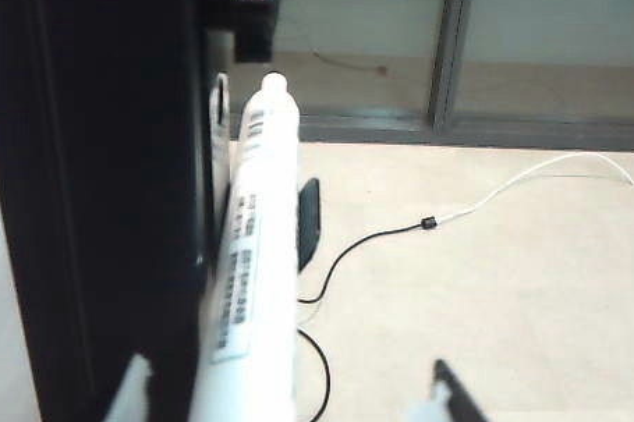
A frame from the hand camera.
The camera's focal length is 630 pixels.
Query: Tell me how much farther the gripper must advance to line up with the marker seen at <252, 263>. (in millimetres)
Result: 17mm
